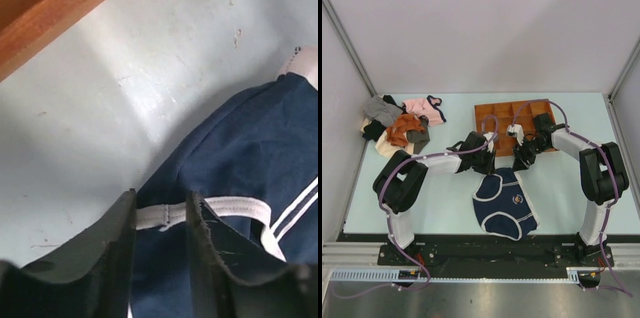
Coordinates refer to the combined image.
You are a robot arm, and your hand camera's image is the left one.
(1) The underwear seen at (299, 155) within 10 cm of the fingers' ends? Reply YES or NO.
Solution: YES
